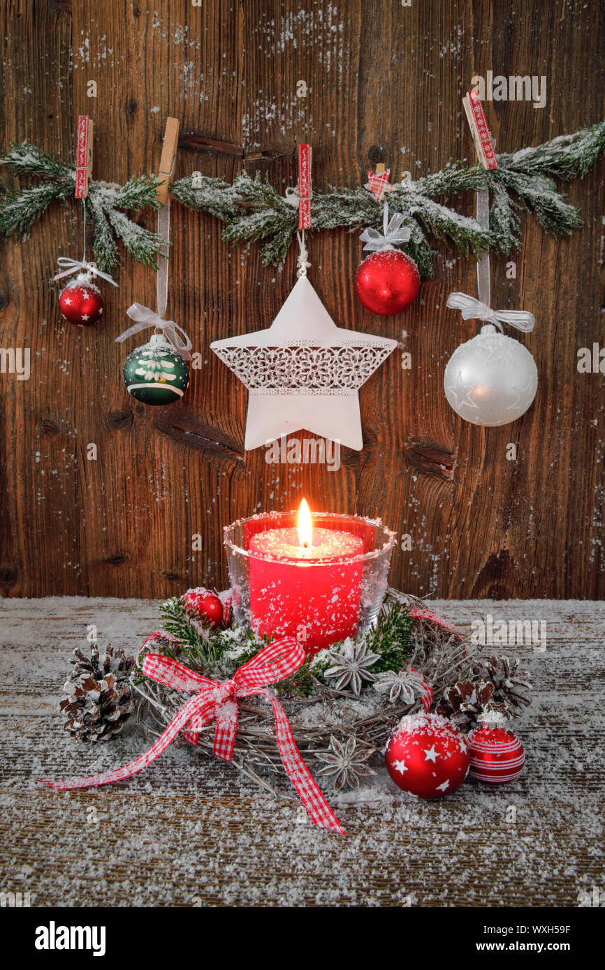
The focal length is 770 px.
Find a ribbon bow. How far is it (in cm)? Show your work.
Location: (227, 719)
Opposite edges: (44, 783), (288, 725)
Span in the image = √((288 - 44)² + (783 - 725)²) = 251 px
Actual span ≈ 12.8 cm
Distance = focal length × actual span / span in the image = 770 × 12.8 / 251 = 39.3 cm
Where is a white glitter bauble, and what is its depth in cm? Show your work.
Location: (490, 378)
Opposite edges: (477, 424), (503, 333)
Span in the image = √((503 - 477)² + (424 - 333)²) = 95 px
Actual span ≈ 6.9 cm
Distance = focal length × actual span / span in the image = 770 × 6.9 / 95 = 55.9 cm
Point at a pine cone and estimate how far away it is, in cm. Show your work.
Location: (98, 694)
Opposite edges: (86, 740), (110, 644)
Span in the image = √((110 - 86)² + (740 - 644)²) = 99 px
Actual span ≈ 5.3 cm
Distance = focal length × actual span / span in the image = 770 × 5.3 / 99 = 41.2 cm
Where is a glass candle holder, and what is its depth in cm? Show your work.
Location: (308, 574)
Opposite edges: (230, 574), (385, 576)
Span in the image = √((385 - 230)² + (576 - 574)²) = 155 px
Actual span ≈ 8.8 cm
Distance = focal length × actual span / span in the image = 770 × 8.8 / 155 = 43.7 cm
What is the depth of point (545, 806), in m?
0.36
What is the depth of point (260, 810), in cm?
36.1
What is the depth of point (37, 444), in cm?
65.7
